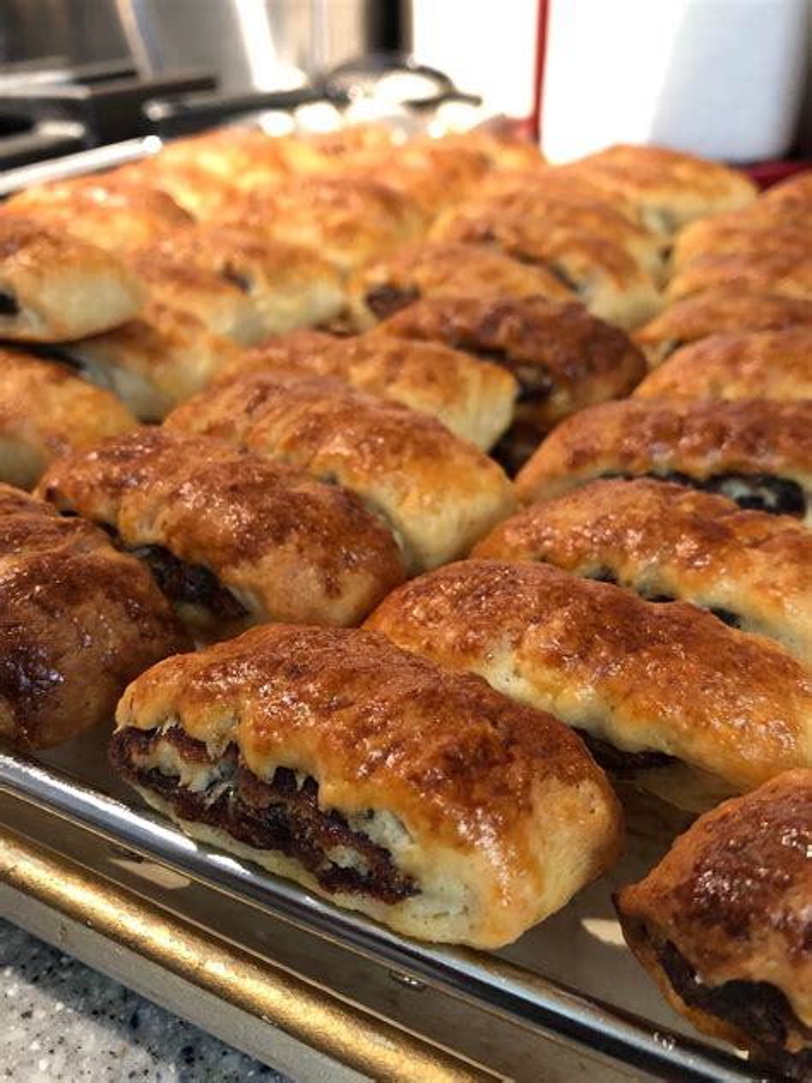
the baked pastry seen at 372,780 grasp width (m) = 0.035
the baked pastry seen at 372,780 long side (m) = 0.070
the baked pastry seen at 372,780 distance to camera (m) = 0.234
